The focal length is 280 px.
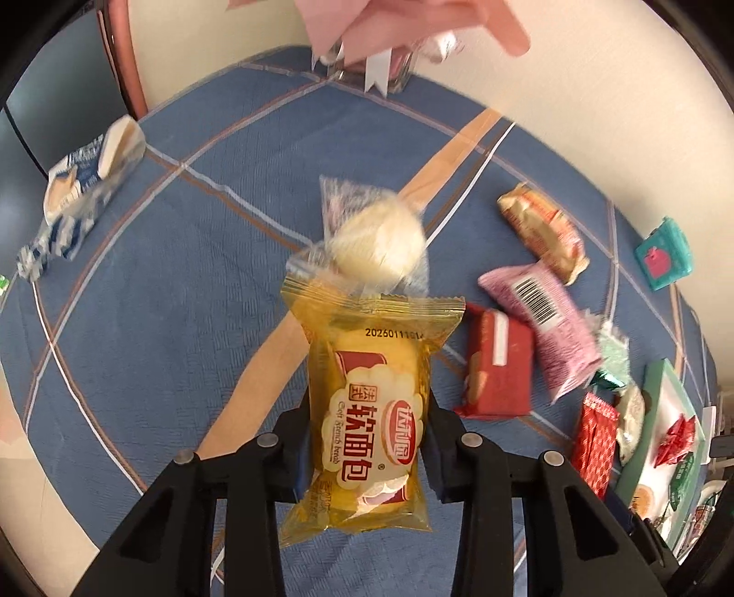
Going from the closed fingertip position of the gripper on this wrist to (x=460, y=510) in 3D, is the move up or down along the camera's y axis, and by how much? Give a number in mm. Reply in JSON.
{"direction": "down", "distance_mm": 90}

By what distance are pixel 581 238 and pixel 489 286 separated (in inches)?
6.83

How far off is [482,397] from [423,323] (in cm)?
7.6

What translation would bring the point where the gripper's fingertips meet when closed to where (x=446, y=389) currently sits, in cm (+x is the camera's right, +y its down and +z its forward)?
(5.1, 1.2, 3.7)

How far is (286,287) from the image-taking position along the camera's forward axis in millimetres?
105

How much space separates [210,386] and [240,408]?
23mm

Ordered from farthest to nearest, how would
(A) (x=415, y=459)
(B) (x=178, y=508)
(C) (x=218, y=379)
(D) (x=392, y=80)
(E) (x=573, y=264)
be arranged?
(D) (x=392, y=80) → (E) (x=573, y=264) → (C) (x=218, y=379) → (A) (x=415, y=459) → (B) (x=178, y=508)

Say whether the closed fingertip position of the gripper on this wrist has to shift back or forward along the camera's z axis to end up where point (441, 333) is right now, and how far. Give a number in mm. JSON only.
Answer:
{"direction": "back", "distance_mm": 22}

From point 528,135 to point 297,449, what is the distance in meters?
0.457

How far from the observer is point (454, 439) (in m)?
0.079

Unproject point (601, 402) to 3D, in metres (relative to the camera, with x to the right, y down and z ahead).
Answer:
(0.184, 0.067, 0.154)

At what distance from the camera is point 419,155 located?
0.773 feet

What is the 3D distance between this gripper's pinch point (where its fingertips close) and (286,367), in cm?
5.4

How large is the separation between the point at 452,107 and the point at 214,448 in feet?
1.437

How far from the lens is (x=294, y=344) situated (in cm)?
16.4

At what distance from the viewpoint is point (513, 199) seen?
19.2 centimetres

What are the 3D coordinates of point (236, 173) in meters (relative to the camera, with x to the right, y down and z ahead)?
(-0.112, -0.123, 0.203)

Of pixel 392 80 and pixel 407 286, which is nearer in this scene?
pixel 407 286

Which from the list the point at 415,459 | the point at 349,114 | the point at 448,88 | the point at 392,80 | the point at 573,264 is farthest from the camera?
the point at 448,88

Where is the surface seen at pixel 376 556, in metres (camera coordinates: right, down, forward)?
(0.007, 0.148, 0.126)

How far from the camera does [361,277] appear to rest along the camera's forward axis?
0.520 ft

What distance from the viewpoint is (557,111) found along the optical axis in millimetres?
250

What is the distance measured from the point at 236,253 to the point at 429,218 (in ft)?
0.484

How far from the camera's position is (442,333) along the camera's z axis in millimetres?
109

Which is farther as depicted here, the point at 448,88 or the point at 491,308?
the point at 448,88

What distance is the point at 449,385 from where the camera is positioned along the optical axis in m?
0.169
